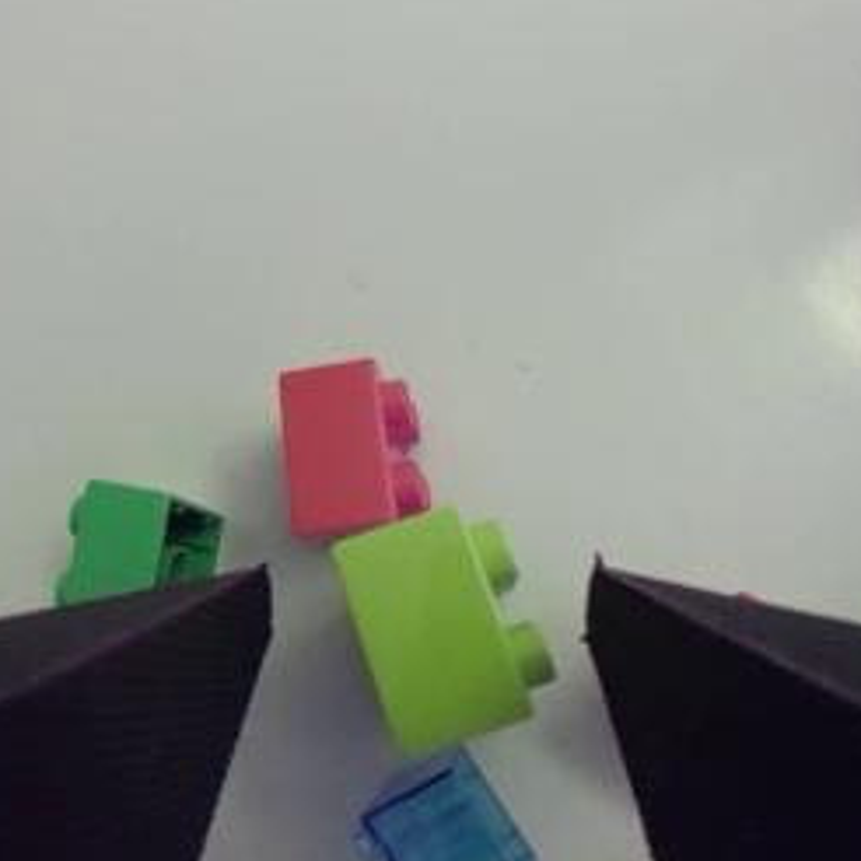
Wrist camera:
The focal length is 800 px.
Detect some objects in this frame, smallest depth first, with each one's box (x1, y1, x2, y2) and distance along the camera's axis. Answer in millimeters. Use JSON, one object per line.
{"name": "green toy block", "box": [332, 508, 553, 756], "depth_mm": 103}
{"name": "green toy block", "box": [56, 480, 220, 606], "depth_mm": 143}
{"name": "red toy block", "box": [280, 357, 430, 536], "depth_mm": 144}

